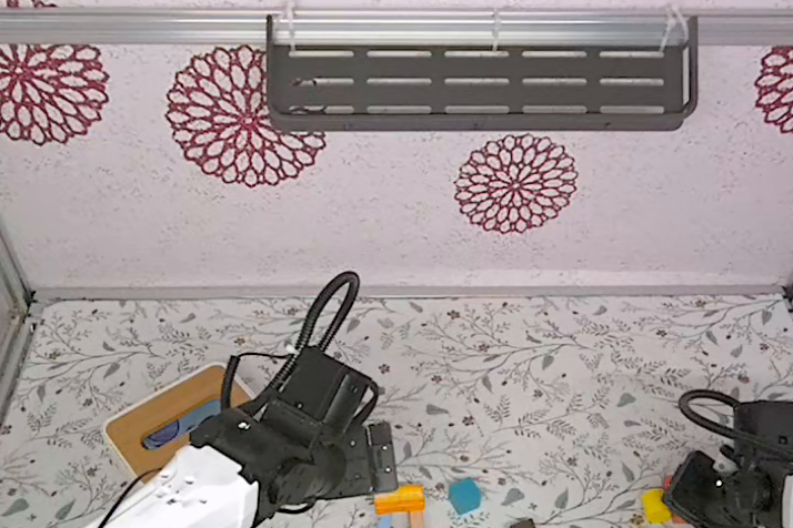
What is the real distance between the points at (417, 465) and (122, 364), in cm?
43.9
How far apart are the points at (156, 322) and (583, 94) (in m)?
0.663
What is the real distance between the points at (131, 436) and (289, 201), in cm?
39.3
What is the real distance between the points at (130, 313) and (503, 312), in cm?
55.1
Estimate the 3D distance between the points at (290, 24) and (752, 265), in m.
0.781
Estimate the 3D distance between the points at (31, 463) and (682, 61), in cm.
92.3
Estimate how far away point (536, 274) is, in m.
1.280
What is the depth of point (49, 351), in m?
1.177
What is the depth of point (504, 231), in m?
1.213
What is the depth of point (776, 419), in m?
0.791
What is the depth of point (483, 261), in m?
1.259
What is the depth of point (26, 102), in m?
1.041
